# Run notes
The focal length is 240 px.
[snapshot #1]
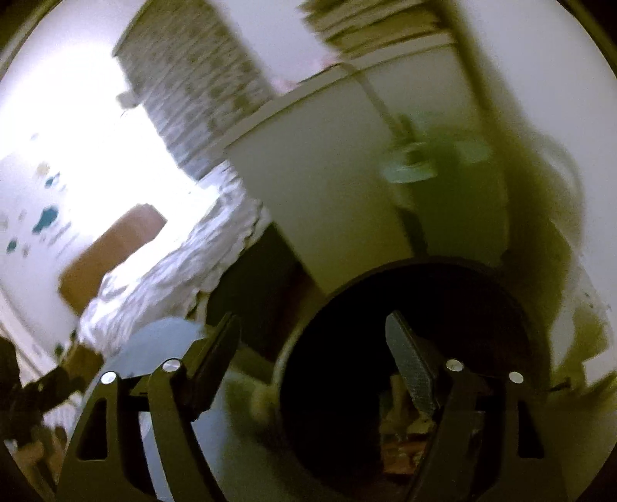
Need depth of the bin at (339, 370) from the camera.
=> 0.298m
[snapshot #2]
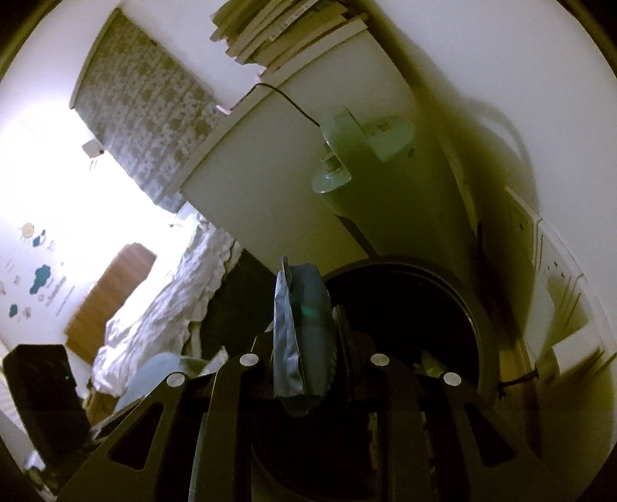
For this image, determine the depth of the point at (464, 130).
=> 0.289m
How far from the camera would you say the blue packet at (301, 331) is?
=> 0.087m
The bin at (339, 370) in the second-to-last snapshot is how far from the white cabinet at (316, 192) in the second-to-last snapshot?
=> 0.378m
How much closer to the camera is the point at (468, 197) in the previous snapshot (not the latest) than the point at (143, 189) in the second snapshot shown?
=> 1.702m
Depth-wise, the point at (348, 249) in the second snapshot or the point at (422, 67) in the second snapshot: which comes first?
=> the point at (422, 67) in the second snapshot
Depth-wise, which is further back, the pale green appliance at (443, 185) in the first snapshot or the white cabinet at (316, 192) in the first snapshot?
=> the white cabinet
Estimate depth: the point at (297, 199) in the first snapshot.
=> 0.557m
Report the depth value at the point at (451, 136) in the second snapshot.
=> 0.364m
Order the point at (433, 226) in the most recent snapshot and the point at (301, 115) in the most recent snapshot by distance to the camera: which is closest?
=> the point at (433, 226) in the most recent snapshot
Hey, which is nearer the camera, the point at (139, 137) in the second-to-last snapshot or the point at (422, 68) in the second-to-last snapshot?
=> the point at (422, 68) in the second-to-last snapshot
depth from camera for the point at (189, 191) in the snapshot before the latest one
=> 2.199m
